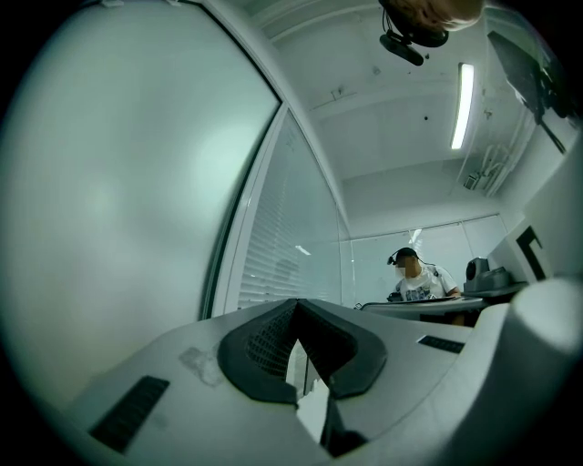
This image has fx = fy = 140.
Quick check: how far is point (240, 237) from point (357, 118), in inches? Looks like 102.4 in.
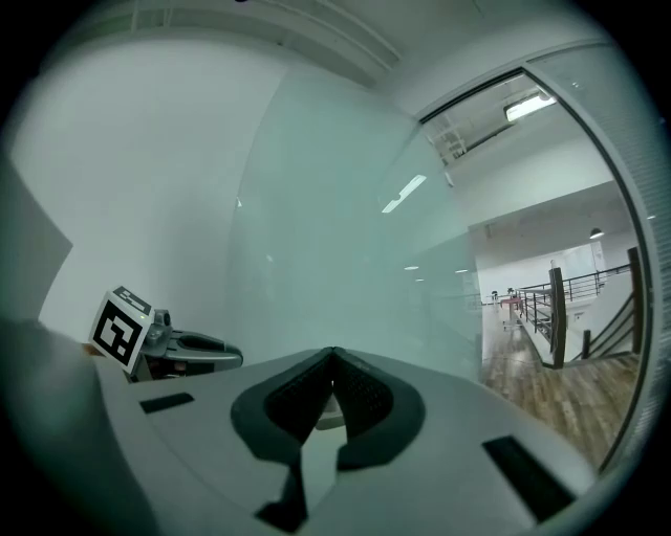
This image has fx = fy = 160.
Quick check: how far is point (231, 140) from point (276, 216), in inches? Looks like 12.9 in.
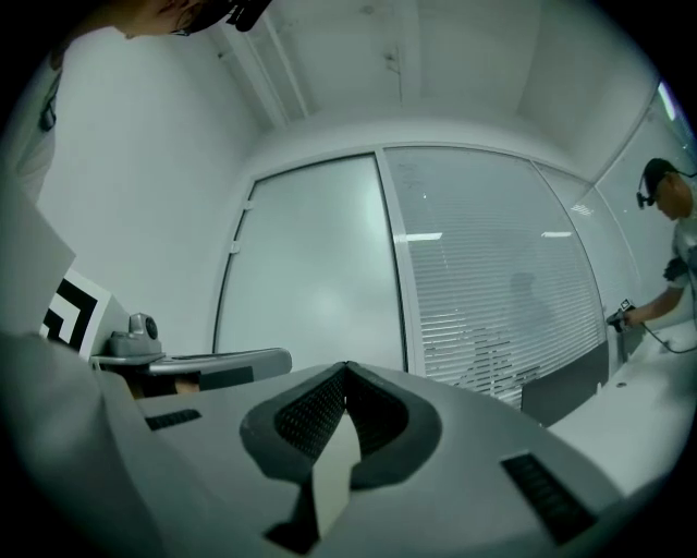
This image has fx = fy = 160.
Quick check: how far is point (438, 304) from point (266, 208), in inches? Looks like 42.0 in.
